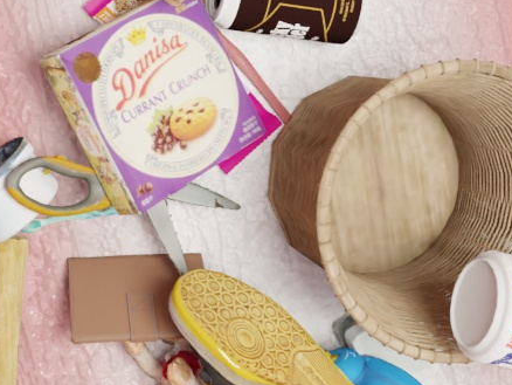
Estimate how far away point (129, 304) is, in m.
0.911
